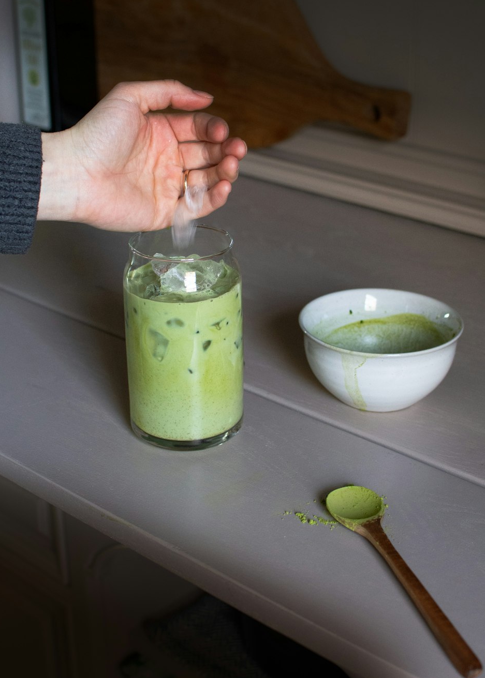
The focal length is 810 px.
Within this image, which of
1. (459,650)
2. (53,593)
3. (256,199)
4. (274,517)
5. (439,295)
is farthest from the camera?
(256,199)

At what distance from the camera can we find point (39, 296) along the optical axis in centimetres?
101

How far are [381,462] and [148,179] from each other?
40cm

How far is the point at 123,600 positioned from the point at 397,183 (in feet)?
2.78

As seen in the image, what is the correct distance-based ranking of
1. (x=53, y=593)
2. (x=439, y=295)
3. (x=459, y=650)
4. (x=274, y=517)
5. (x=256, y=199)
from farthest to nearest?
(x=256, y=199)
(x=53, y=593)
(x=439, y=295)
(x=274, y=517)
(x=459, y=650)

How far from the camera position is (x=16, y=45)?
157 centimetres

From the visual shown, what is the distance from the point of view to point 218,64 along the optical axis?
5.16ft

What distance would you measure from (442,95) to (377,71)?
139 mm

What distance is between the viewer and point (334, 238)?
1.22 m

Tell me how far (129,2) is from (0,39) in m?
0.27

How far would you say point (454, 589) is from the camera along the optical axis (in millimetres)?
554

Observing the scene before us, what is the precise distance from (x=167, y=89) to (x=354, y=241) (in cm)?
49

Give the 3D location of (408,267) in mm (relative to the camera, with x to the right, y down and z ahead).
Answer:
(229, -99, 1109)

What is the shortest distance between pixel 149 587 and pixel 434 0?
1044mm

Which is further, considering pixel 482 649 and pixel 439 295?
pixel 439 295

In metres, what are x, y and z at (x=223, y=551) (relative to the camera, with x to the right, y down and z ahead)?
(-0.01, 0.16, 0.59)

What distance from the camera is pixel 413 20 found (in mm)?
1371

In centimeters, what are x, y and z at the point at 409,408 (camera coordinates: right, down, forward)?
(16, 7, 78)

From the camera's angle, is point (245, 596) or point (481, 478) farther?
point (481, 478)

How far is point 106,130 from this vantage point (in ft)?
2.61

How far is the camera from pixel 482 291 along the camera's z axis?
104 centimetres

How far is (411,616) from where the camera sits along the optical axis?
1.75ft

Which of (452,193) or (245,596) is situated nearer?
(245,596)
